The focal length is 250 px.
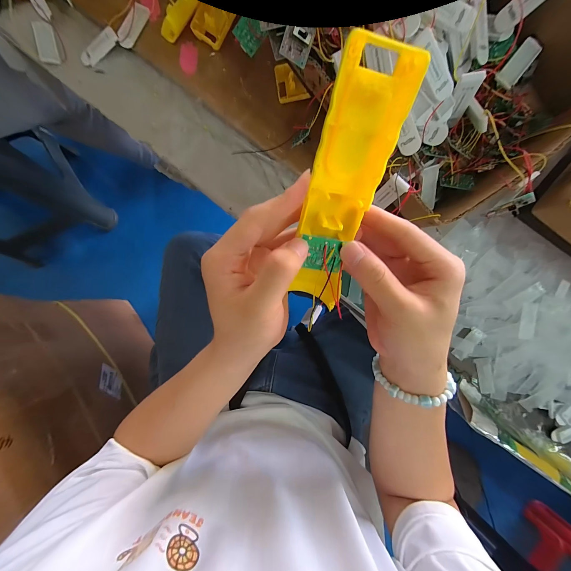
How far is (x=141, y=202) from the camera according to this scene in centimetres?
107.3

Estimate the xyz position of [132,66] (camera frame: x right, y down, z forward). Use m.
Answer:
(-0.207, -0.296, 0.335)

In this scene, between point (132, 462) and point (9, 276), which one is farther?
point (9, 276)

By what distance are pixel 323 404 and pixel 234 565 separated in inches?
10.90

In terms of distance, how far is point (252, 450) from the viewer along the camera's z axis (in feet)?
1.018

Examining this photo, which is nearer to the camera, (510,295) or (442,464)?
(442,464)

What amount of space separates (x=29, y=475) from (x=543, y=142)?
77.8 centimetres

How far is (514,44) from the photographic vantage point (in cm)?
26.3

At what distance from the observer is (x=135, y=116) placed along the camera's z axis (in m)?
0.322

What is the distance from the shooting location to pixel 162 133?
1.072ft

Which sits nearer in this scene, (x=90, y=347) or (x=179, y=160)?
(x=179, y=160)

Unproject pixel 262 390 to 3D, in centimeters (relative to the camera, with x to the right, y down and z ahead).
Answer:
(-3.8, 17.7, 41.6)

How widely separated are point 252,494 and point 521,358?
377mm

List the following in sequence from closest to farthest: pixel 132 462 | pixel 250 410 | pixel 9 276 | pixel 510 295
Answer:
pixel 132 462 < pixel 510 295 < pixel 250 410 < pixel 9 276

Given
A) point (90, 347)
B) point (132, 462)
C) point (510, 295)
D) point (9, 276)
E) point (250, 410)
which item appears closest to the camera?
point (132, 462)

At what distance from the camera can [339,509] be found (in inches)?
9.04

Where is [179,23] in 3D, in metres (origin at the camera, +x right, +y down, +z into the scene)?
(-0.134, -0.331, 0.312)

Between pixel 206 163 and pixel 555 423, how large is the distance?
59.8 centimetres

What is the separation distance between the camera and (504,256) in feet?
1.033

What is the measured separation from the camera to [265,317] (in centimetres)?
15.3

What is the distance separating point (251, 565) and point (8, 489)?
39.1 centimetres

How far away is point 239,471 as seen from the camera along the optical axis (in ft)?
0.900

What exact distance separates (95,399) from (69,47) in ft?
1.959
